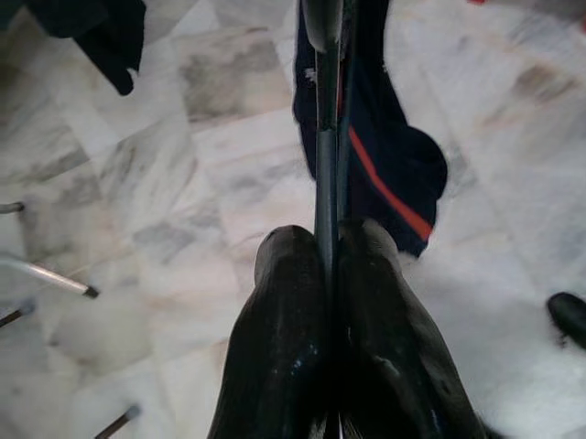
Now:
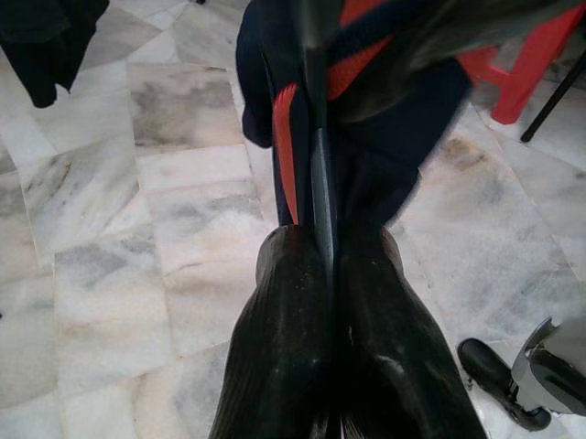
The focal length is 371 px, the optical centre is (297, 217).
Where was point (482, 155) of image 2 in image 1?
[571, 81]
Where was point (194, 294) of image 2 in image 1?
hidden
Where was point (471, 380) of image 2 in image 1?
[564, 336]
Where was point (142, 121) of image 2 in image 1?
[192, 96]
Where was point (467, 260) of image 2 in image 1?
[554, 206]
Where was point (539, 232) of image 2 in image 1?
out of view
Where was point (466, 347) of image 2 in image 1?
[557, 302]
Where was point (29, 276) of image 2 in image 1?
[115, 257]
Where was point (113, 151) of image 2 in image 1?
[169, 130]
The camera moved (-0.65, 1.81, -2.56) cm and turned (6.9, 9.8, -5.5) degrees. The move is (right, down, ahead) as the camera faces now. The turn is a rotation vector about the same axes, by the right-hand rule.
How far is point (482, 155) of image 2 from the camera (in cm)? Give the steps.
Same point in image 1: (571, 81)
Lens distortion: small
Without the rotation = (571, 81) rotated by (-6.9, -9.8, 5.5) degrees = (485, 161)
Disparity in y = 161 − 155 = 6 px, too small to triangulate
Depth ≈ 98.3 cm
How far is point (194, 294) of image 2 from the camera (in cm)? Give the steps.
Same point in image 1: hidden, so can't triangulate
Depth ≈ 87.0 cm
